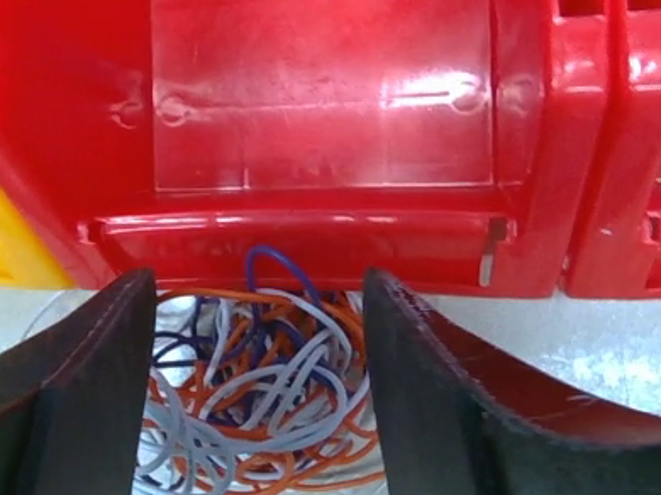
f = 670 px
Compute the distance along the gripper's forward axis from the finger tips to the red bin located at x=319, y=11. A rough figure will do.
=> Around 83mm to go.
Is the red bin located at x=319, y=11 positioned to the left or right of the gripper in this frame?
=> My answer: right.
